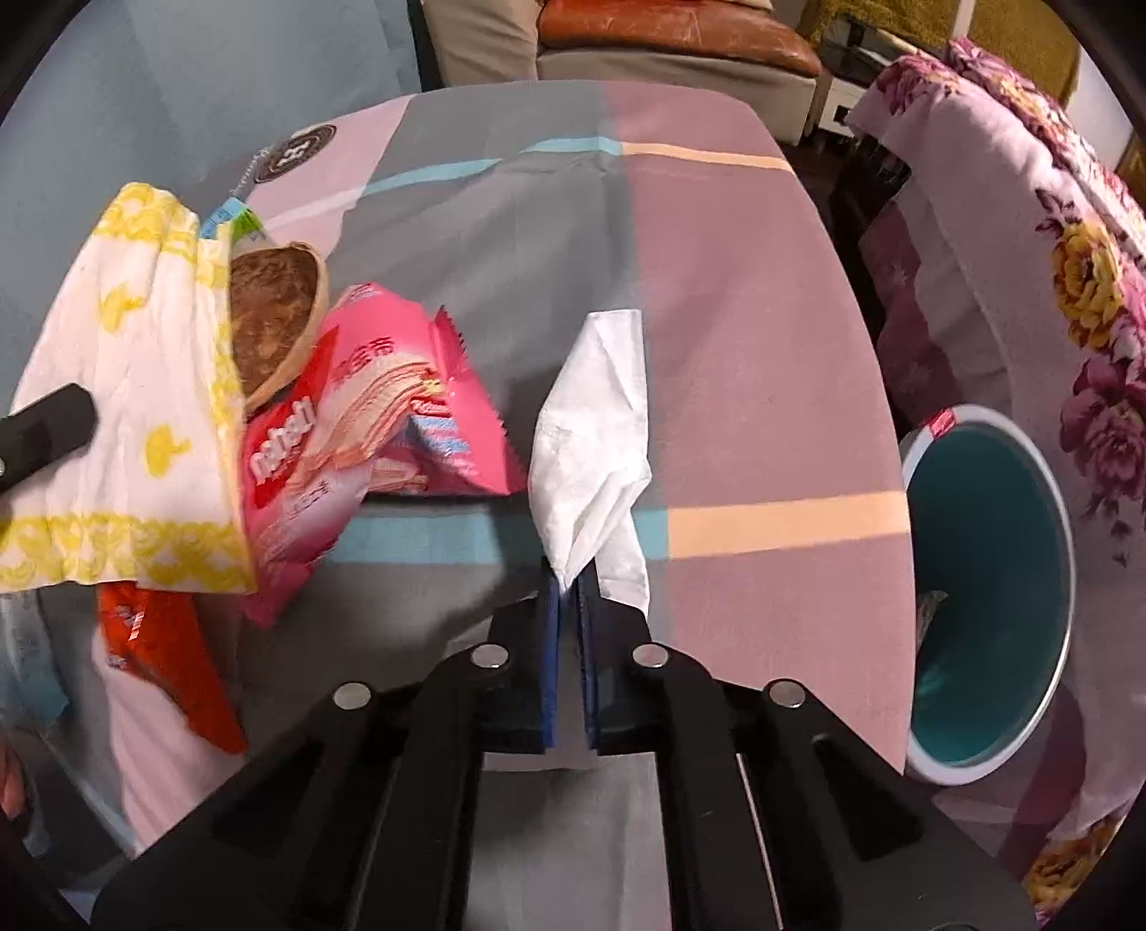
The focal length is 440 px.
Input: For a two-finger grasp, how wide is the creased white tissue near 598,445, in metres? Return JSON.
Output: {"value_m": 0.033}
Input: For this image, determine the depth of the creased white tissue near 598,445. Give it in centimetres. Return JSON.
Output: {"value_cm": 11.8}
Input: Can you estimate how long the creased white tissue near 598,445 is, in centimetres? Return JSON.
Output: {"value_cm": 6.9}
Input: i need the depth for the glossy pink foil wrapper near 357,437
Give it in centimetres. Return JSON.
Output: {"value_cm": 10.7}
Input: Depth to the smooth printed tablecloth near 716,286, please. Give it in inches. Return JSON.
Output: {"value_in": 6.4}
